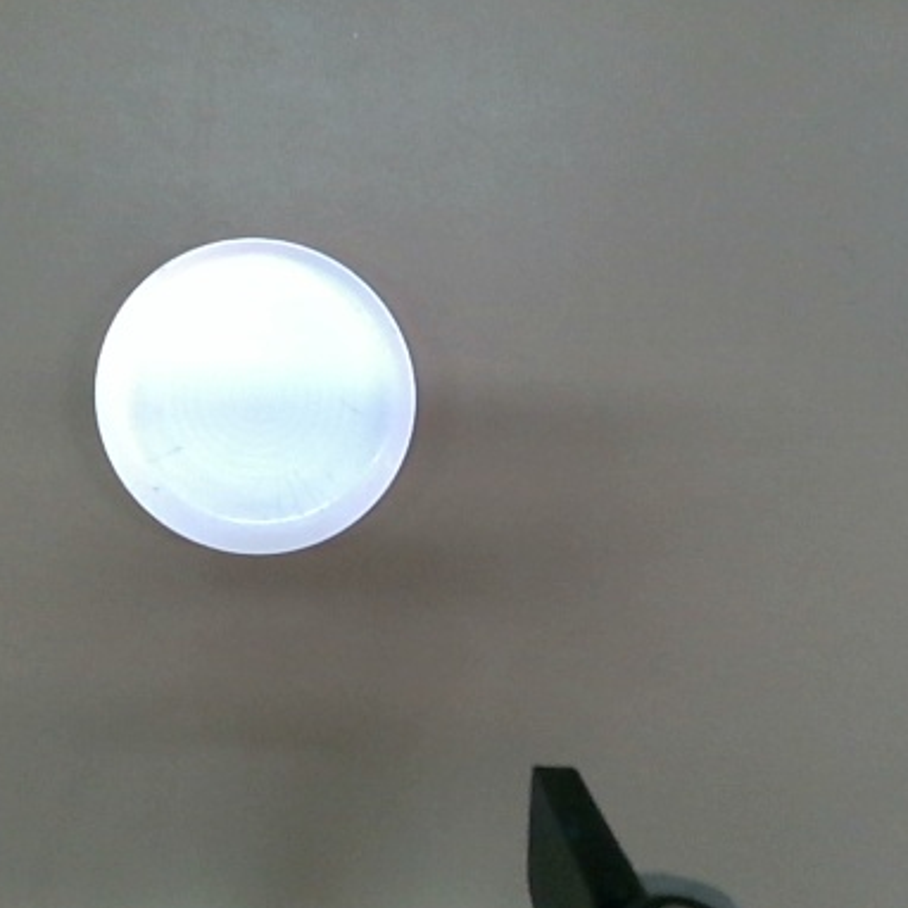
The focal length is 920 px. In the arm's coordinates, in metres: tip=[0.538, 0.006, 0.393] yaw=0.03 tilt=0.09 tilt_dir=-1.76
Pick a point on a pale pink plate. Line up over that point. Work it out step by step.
Pale pink plate: pixel (255, 395)
Going straight down, the gripper lands at: (316, 421)
Error right in the picture ≈ -0.037 m
Error up in the picture ≈ 0.016 m
Picture right, in the arm's axes = (cos(yaw), sin(yaw)) = (cos(0.03), sin(0.03)) = (1.000, 0.030)
Picture up, in the arm's axes = (-sin(yaw), cos(yaw)) = (-0.030, 1.000)
Move = error right × picture right + error up × picture up = -0.037 × (1.000, 0.030) + 0.016 × (-0.030, 1.000) = (-0.037, 0.015) m
Goal = tip + move = (0.538, 0.006) + (-0.037, 0.015) = (0.501, 0.021) m
Length of the move = √((-0.037)² + 0.015²) = 0.040 m
Already lined up (within 0.02 m)? 0.040 ≥ 0.02, so no
